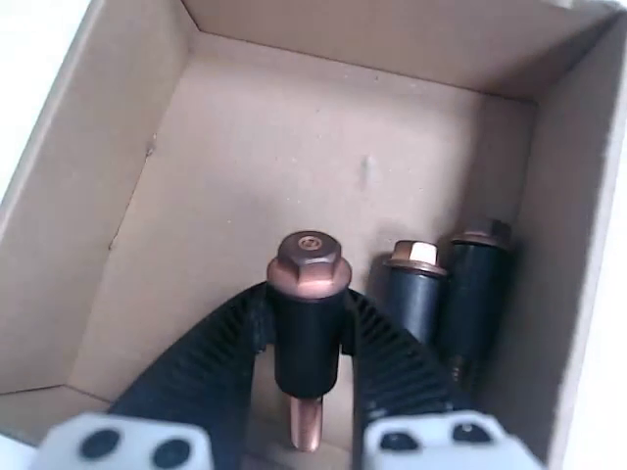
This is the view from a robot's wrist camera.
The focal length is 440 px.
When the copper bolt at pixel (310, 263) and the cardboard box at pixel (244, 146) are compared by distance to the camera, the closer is the copper bolt.
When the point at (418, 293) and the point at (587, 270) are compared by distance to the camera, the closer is the point at (587, 270).
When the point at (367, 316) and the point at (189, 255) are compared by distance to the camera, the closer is the point at (367, 316).
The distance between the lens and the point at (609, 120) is 114 mm.
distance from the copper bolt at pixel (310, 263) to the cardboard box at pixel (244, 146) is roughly 82 mm
